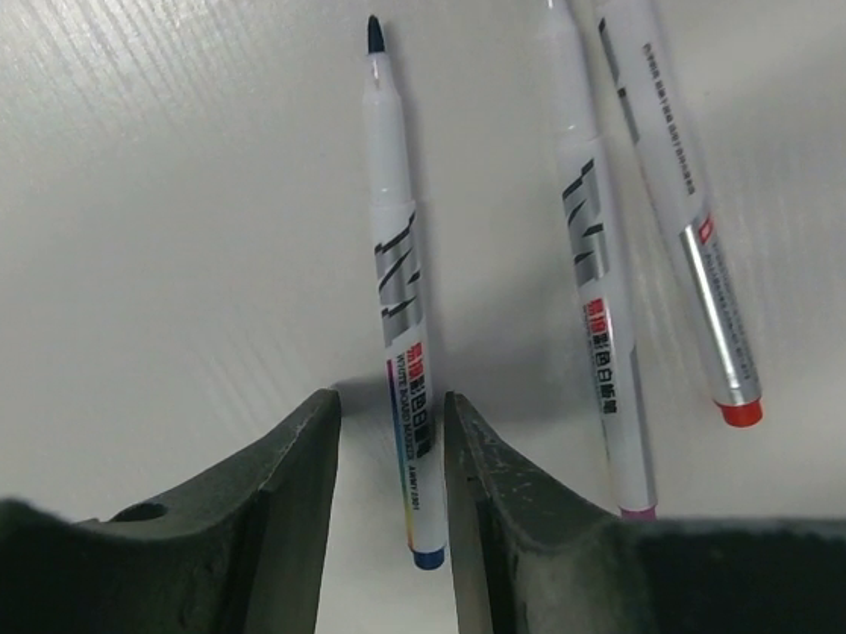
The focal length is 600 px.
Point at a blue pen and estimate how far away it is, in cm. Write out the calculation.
Location: (405, 343)
Endpoints: (374, 15), (428, 569)
Size in pixels = sqrt((428 - 374)^2 + (569 - 15)^2) = 557 px
True size ≈ 13.3 cm
Depth = focal length * true size / size in pixels = 600 * 13.3 / 557 = 14.3 cm
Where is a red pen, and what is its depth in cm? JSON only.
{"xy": [678, 191], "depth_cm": 11.9}
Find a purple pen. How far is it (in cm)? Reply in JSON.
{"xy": [595, 267], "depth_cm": 12.7}
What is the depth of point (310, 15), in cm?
11.6
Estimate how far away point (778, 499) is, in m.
0.16
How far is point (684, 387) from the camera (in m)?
0.14
